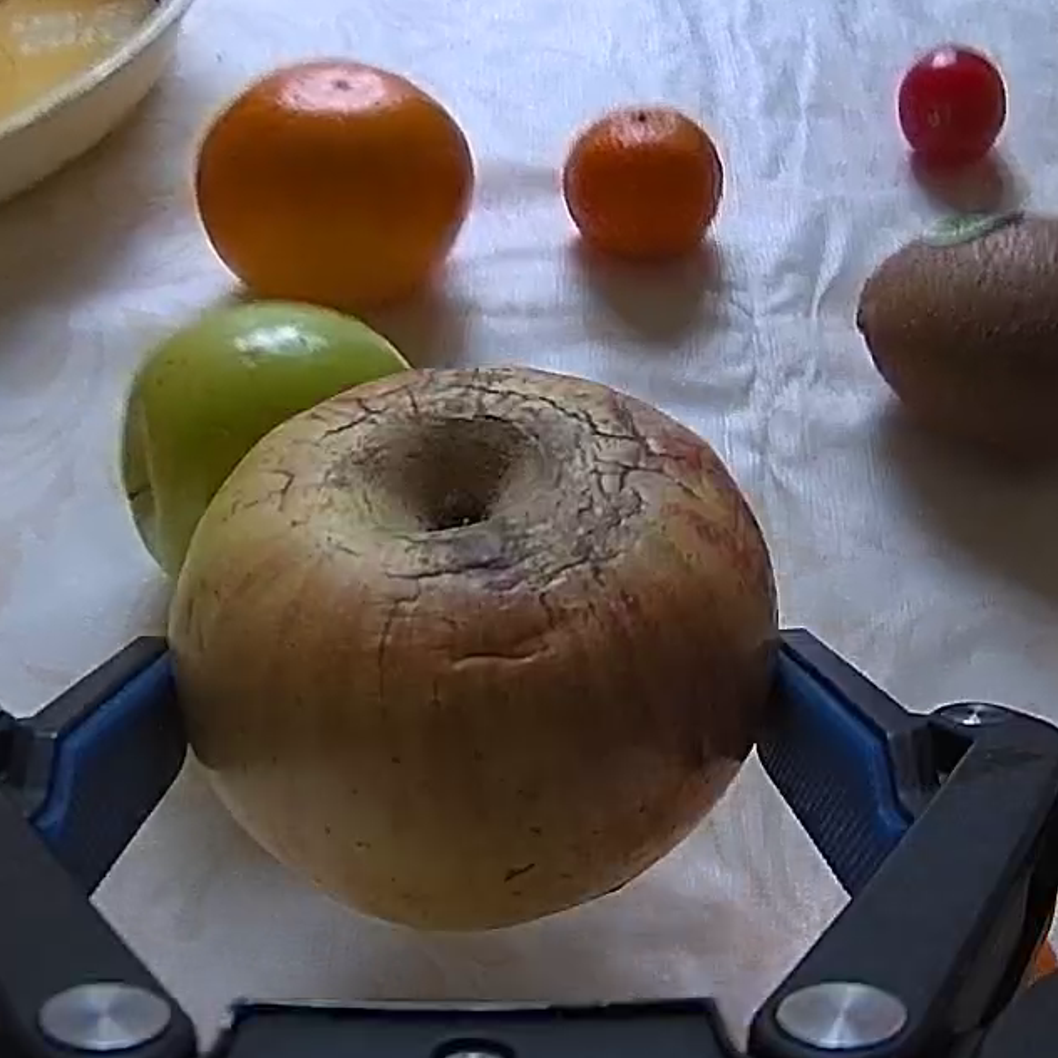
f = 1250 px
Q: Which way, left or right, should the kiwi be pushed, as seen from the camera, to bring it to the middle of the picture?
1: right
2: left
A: 2
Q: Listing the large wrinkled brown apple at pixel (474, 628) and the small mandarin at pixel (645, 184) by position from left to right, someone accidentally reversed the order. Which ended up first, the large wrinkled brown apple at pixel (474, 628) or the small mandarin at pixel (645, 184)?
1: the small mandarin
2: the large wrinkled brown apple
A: 1
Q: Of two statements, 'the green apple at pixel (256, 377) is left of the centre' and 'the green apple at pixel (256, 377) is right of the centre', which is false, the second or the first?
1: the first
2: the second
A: 2
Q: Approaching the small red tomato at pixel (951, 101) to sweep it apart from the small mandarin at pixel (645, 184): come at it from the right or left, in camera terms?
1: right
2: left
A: 2
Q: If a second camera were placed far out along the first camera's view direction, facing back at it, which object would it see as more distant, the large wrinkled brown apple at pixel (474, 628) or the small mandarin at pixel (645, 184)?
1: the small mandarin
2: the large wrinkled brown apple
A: 2
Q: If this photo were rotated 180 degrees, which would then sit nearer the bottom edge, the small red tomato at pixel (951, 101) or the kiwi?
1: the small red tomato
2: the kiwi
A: 1
